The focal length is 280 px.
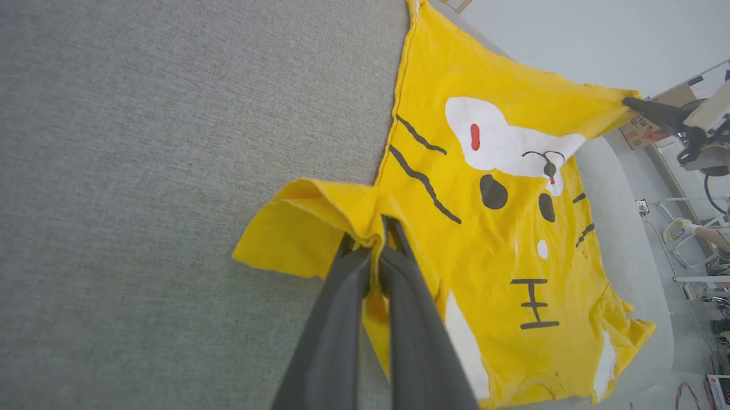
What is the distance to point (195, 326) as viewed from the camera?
126 mm

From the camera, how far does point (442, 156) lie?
0.225m

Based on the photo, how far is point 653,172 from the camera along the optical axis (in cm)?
235.6

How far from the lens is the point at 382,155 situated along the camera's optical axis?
201mm

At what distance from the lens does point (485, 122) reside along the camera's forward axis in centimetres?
27.2

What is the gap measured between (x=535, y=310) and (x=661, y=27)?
4.607 feet

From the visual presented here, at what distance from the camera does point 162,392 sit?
116 mm

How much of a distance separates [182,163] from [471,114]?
240mm

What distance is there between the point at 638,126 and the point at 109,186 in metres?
3.123

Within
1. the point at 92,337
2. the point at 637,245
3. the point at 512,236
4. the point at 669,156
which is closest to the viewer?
the point at 92,337

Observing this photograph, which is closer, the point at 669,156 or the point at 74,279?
the point at 74,279

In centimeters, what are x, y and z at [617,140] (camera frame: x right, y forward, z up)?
(194.5, 207.3, 42.3)

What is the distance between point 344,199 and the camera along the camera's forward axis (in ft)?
0.306

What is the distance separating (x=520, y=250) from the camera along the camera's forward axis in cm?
24.3

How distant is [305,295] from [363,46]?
0.193 metres

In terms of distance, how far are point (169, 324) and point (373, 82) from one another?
199 mm

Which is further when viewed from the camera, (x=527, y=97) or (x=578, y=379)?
(x=527, y=97)

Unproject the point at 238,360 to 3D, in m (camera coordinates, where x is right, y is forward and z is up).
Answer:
(-0.060, 0.132, -0.080)

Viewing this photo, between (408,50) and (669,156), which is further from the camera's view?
(669,156)

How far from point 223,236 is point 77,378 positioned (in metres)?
0.077

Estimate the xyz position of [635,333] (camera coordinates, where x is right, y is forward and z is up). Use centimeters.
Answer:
(31.3, 30.4, -16.0)

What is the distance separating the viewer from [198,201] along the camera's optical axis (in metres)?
0.137

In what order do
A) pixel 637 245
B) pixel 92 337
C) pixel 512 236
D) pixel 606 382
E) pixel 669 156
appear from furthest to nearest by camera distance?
pixel 669 156
pixel 637 245
pixel 606 382
pixel 512 236
pixel 92 337
